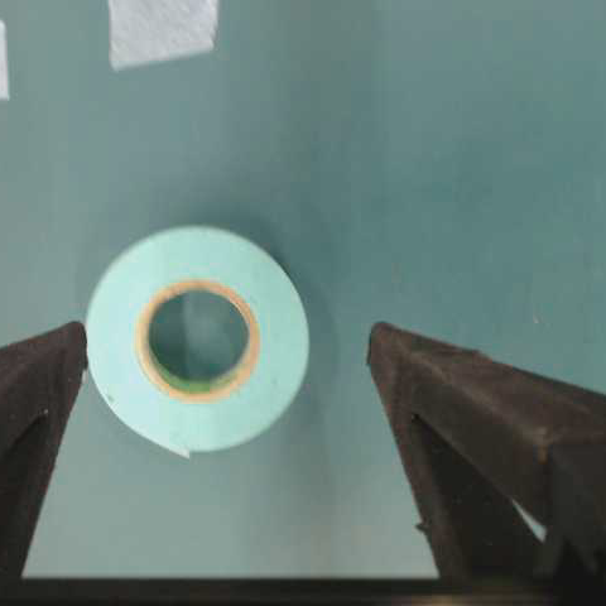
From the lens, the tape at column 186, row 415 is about 198 millimetres away.
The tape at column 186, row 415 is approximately 54 millimetres in width.
